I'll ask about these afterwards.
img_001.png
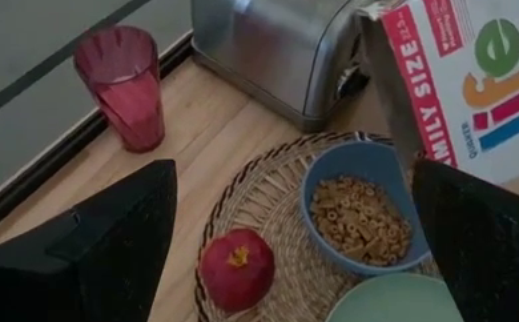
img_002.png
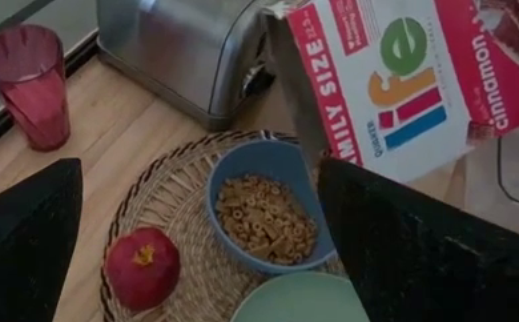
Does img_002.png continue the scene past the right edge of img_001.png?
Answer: Yes.
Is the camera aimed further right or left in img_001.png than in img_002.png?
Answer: Left.
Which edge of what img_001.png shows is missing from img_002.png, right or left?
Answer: Left.
